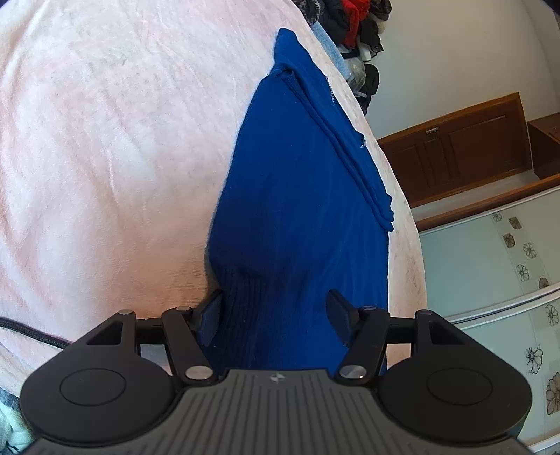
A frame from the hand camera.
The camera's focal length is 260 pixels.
Q1. Work out how far pixel 403,306 is from the camera's viewpoint.
A: 43.9 inches
B: 21.9 inches
A1. B: 21.9 inches

Q2. Does the camera see pixel 383,60 from a shorter distance than the pink blanket seen at 105,140?
A: Yes
B: No
A2. B: No

Q3. Need to know how much deeper pixel 426,42 is than pixel 95,236.
A: 14.6 inches
B: 29.5 inches
C: 59.6 inches
A3. C: 59.6 inches

Q4. Let me know the depth of pixel 294,84.
A: 13.0 inches
B: 52.9 inches
C: 26.2 inches
A4. A: 13.0 inches

Q5. Please estimate how far pixel 383,60 lies from the pink blanket seen at 105,140.
A: 432.5 inches
B: 101.8 inches
C: 209.9 inches
A5. B: 101.8 inches

Q6. Quick one: depth of pixel 229,244?
A: 6.7 inches
B: 11.3 inches
C: 19.1 inches
D: 4.0 inches
A6. A: 6.7 inches

